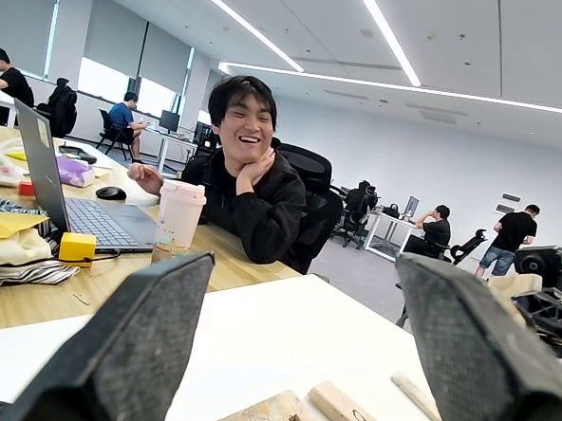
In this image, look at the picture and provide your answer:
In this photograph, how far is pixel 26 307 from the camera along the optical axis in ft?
1.266

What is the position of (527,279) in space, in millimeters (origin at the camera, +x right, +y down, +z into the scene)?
(234, 65, 257)

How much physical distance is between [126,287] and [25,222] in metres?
0.551

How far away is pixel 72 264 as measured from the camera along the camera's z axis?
0.505 meters

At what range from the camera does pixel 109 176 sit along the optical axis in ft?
3.725

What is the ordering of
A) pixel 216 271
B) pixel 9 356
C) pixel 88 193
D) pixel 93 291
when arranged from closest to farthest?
pixel 9 356, pixel 93 291, pixel 216 271, pixel 88 193

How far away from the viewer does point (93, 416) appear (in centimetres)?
4.7

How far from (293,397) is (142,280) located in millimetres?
339

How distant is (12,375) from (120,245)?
359 mm

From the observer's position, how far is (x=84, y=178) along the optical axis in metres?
0.937

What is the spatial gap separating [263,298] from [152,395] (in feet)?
1.813

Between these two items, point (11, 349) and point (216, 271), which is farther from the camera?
point (216, 271)

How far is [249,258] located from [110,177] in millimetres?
691

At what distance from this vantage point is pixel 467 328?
0.056m

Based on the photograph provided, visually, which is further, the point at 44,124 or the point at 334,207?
the point at 334,207

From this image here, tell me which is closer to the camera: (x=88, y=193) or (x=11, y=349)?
(x=11, y=349)

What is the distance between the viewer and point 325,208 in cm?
112.0

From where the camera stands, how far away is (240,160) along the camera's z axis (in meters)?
0.878

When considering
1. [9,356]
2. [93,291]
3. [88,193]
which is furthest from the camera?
[88,193]

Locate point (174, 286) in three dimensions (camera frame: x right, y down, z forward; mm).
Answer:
(-26, 19, 71)

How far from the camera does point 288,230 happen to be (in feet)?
2.663

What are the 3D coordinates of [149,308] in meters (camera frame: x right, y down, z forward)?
(-0.028, 0.021, 0.062)

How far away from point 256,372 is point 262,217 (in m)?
0.449
